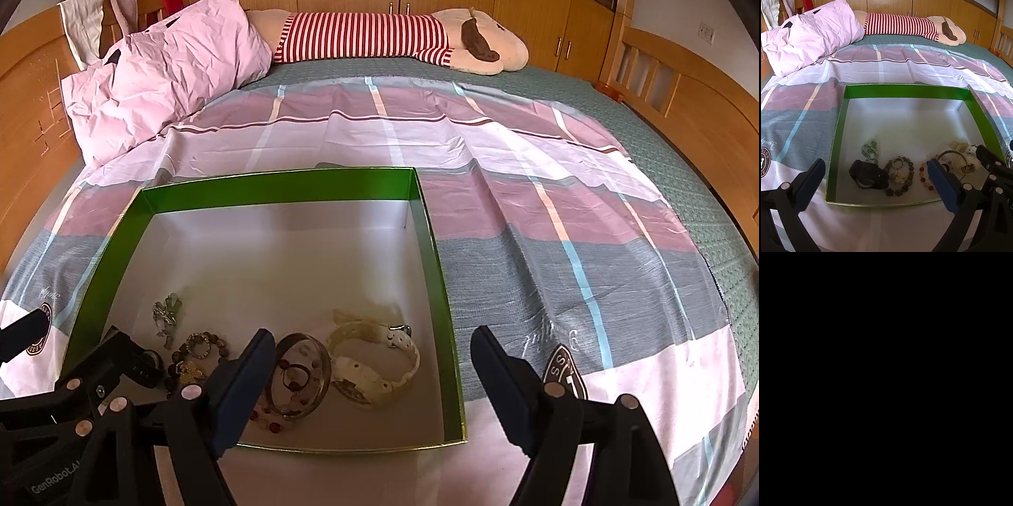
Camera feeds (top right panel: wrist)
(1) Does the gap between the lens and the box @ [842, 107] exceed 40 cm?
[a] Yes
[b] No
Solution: b
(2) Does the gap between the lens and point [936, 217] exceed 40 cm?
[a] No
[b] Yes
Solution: a
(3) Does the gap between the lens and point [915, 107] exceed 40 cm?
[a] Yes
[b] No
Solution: b
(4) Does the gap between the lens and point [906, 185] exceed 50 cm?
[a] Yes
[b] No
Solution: b
